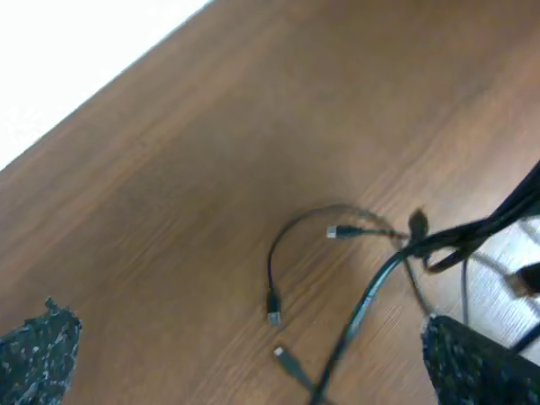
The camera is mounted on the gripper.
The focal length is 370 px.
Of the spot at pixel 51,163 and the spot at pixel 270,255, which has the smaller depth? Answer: the spot at pixel 270,255
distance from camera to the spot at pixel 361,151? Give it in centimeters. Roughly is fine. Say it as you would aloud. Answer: forty-six centimetres
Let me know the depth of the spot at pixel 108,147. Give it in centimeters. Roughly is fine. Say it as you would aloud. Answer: forty-eight centimetres
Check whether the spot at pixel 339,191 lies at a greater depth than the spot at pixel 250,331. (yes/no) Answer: yes
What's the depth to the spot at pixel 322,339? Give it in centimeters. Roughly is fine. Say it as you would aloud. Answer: thirty-seven centimetres
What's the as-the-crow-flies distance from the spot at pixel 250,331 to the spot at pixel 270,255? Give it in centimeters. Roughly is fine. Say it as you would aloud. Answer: eight centimetres
